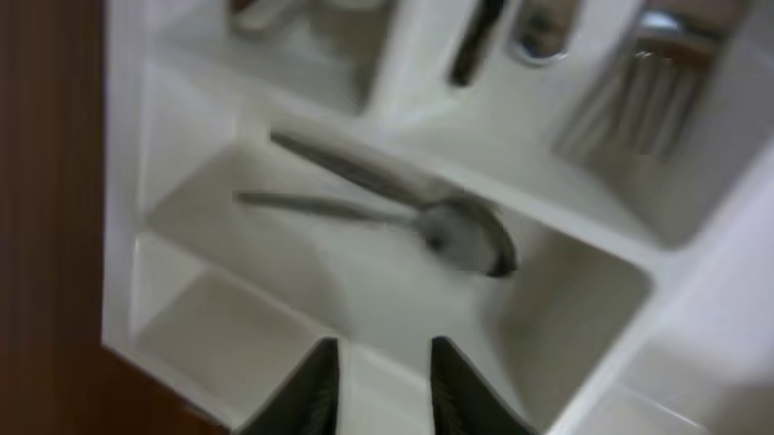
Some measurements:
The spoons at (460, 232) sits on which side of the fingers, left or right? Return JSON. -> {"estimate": "right"}
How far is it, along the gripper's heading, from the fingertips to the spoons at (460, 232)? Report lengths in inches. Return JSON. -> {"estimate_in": 3.2}
